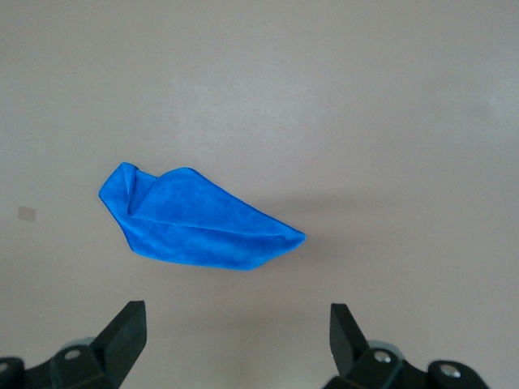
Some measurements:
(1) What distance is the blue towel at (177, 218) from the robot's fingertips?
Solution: The blue towel at (177, 218) is located 0.413 m from the end effector's fingertips.
